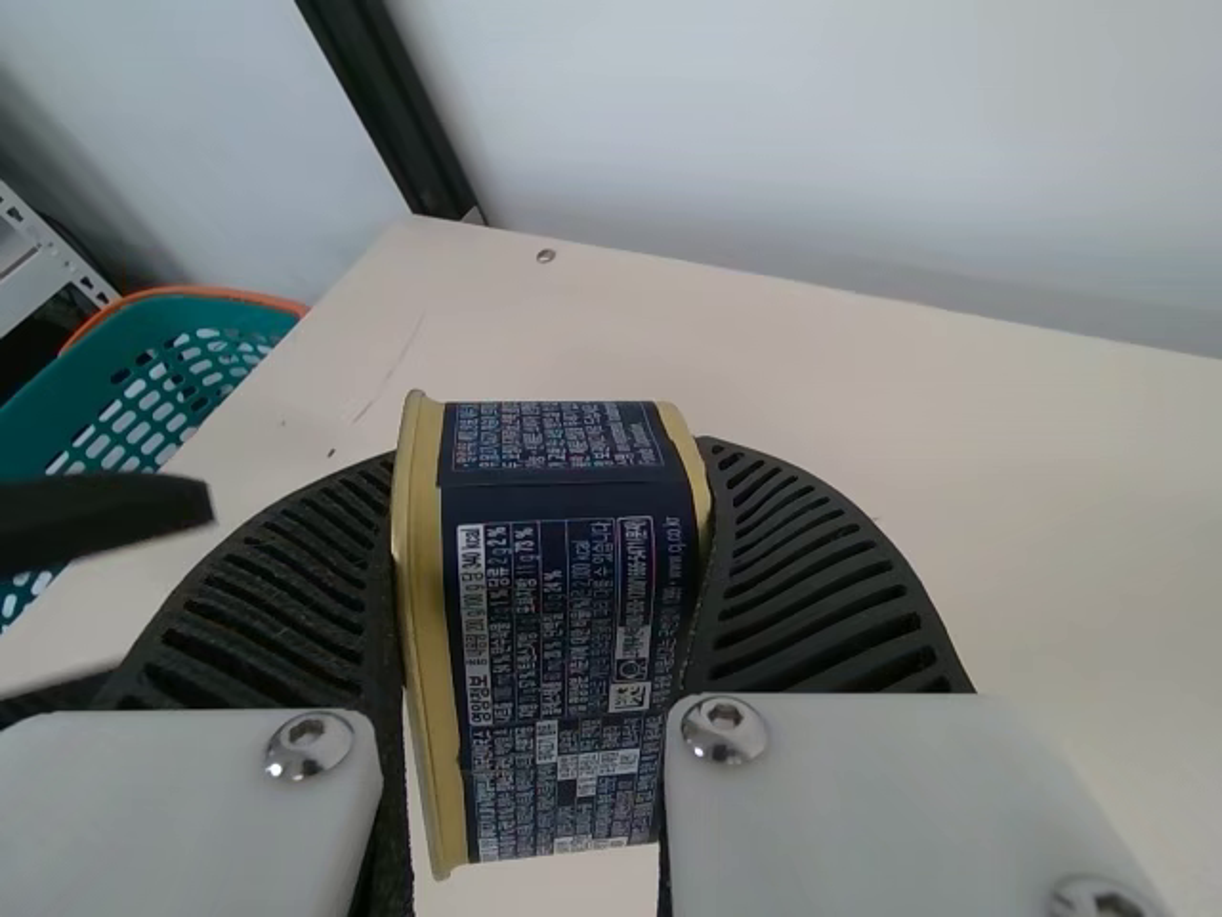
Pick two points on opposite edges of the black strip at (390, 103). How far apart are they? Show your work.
Physical size ≈ 5.3 cm
Opposite edges: (362, 119), (422, 85)
Size in pixels = √((422 - 362)² + (119 - 85)²) = 69 px
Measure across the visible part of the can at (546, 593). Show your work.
Physical size ≈ 7.5 cm
Opposite edges: (536, 854), (554, 402)
Size in pixels = √((554 - 536)² + (854 - 402)²) = 452 px
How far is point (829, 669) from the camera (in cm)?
7.8
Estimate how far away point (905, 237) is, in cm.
45.1
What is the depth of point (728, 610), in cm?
8.7
